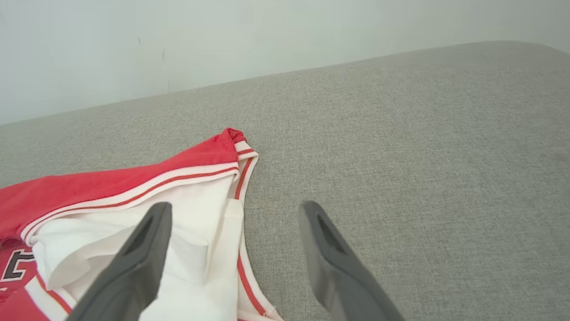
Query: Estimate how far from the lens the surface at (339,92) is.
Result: 13.7 inches
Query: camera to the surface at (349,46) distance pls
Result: 22.9 inches
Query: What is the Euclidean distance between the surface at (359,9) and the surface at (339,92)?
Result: 10.6 inches
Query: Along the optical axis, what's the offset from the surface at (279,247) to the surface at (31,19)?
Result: 12.4 inches
